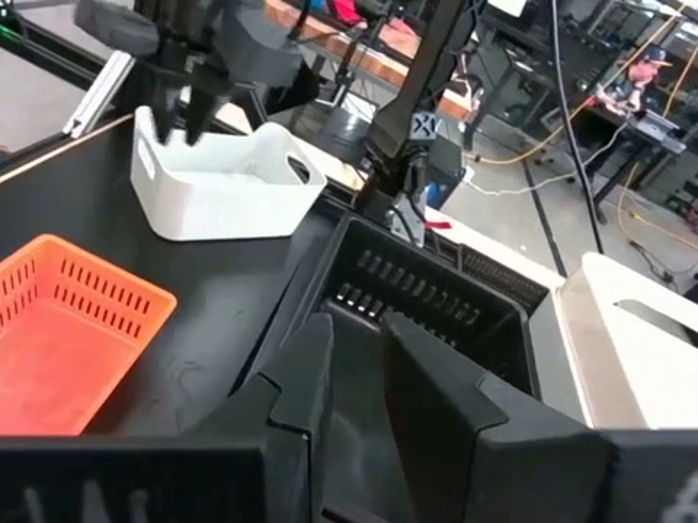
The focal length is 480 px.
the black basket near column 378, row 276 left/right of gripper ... Right.
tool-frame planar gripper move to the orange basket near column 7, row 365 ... Left: 22.7 centimetres, then down: 12.5 centimetres.
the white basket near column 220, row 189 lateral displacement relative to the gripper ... Left: 11.3 centimetres.
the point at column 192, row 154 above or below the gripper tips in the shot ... Above.
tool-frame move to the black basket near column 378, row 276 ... Right: 2.0 centimetres, then down: 4.6 centimetres, then forward: 15.1 centimetres.
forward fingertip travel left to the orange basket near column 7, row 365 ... 18.2 centimetres.
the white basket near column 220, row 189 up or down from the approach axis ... Down.
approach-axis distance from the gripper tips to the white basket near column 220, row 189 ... 37.1 centimetres.
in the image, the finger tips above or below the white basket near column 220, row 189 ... Below.
